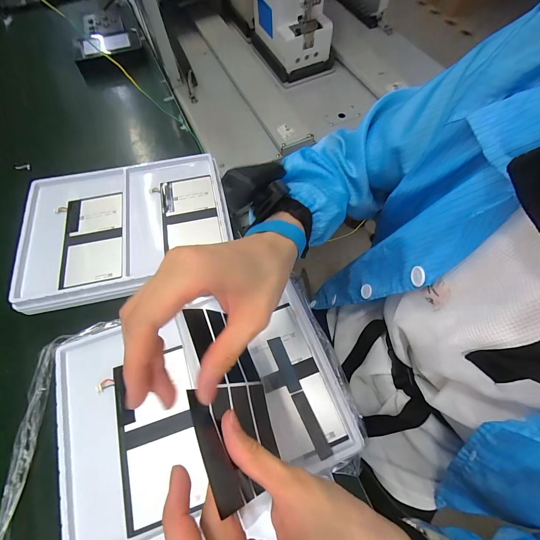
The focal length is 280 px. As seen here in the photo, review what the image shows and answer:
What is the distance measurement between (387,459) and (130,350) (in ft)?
1.57

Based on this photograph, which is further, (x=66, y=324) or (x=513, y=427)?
(x=66, y=324)

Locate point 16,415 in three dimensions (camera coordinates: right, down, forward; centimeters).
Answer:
(-34.1, 19.6, 37.1)

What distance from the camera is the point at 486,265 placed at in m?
0.22

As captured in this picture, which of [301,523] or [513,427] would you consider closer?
[301,523]

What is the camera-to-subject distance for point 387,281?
13.28 inches

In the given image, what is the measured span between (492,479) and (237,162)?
2.360 ft

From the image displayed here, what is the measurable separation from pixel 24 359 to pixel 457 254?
0.56 m

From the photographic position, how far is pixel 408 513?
440 mm

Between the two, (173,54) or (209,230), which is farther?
(173,54)

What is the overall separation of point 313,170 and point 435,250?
143mm

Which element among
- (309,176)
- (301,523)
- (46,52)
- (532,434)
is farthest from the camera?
(46,52)

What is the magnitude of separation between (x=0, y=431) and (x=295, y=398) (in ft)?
1.26

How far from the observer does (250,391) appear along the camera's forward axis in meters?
0.23

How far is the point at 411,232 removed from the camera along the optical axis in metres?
0.28

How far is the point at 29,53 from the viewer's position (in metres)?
0.78

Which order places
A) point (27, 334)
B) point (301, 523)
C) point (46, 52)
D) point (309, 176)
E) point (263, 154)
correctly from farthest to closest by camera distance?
1. point (46, 52)
2. point (263, 154)
3. point (27, 334)
4. point (309, 176)
5. point (301, 523)

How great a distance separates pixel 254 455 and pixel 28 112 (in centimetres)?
90.5

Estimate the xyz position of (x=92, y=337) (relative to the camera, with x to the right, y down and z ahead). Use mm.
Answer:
(-237, 90, 370)

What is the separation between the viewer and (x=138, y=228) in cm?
46.4

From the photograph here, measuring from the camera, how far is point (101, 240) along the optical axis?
44.9 cm

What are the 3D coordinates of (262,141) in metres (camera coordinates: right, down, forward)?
(-0.020, -0.328, 0.721)

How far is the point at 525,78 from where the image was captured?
190 mm
